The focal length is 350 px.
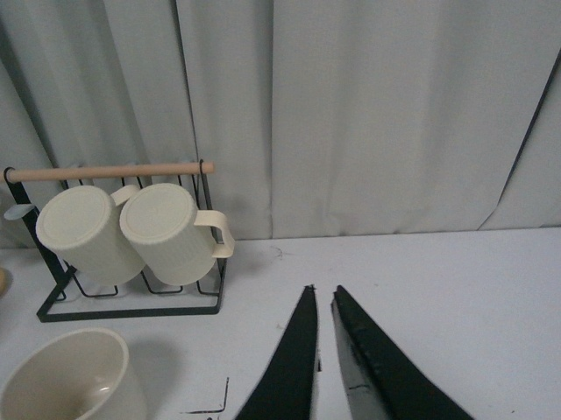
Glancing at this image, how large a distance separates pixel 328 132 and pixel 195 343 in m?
0.30

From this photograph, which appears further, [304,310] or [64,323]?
[64,323]

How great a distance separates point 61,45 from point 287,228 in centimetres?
36.6

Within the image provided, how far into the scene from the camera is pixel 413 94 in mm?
409

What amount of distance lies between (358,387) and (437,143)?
43.7 cm

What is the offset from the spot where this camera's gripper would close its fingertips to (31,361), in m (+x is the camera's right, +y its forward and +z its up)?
(-0.219, 0.192, -0.103)

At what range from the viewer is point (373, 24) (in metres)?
0.36

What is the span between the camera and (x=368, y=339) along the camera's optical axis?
0.244 feet

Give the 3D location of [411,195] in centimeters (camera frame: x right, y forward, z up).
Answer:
(19.0, 50.6, 2.7)

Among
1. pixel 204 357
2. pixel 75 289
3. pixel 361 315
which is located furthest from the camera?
pixel 75 289

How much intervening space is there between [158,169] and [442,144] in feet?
1.17

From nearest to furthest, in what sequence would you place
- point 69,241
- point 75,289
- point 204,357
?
1. point 69,241
2. point 204,357
3. point 75,289

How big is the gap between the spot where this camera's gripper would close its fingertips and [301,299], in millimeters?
9

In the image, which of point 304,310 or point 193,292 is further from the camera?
point 193,292

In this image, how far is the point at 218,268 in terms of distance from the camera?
0.48 metres

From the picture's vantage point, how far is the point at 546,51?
376mm

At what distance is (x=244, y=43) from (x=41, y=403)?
15.33 inches

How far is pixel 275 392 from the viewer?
0.203 ft

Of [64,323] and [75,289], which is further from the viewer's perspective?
[75,289]

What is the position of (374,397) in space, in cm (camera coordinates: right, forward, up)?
(1.8, 6.5, -3.5)

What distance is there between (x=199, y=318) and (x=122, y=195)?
0.18 m

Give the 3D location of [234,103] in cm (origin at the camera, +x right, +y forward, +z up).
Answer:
(-5.4, 40.9, 13.0)

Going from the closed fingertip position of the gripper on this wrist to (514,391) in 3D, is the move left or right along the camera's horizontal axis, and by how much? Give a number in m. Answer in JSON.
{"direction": "right", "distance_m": 0.224}

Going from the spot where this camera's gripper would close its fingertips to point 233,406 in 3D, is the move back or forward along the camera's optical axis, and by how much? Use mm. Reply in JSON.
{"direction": "forward", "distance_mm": 240}

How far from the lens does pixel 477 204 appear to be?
0.52 meters

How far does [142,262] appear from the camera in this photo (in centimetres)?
40.0

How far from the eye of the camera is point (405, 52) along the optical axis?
0.38 meters
